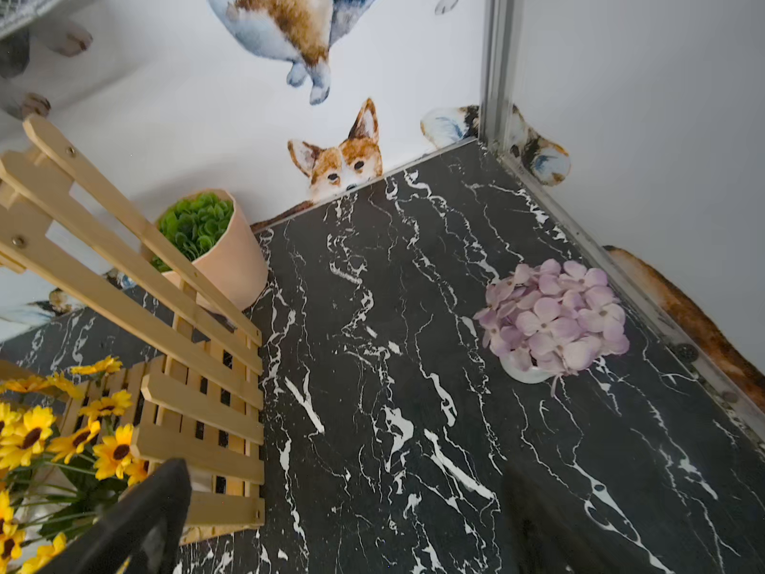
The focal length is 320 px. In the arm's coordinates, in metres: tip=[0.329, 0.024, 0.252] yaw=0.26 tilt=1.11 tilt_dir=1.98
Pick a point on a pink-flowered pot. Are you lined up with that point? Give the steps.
Pink-flowered pot: pixel (551, 318)
Spot straight below the gripper: (427, 518)
Offset right in the picture: about 0.114 m
Offset up in the picture: about 0.107 m
Picture right, in the arm's axes = (cos(yaw), sin(yaw)) = (cos(0.26), sin(0.26)) = (0.966, 0.257)
Picture up, in the arm's axes = (-sin(yaw), cos(yaw)) = (-0.257, 0.966)
Move = offset right * picture right + offset up * picture up = 0.114 * (0.966, 0.257) + 0.107 * (-0.257, 0.966) = (0.083, 0.133) m
Target = tip + move = (0.329, 0.024) + (0.083, 0.133) = (0.412, 0.157) m
Length of the move = sqrt(0.083^2 + 0.133^2) = 0.157 m
Lined up (within 0.02 m)? 0.157 >= 0.02, so no
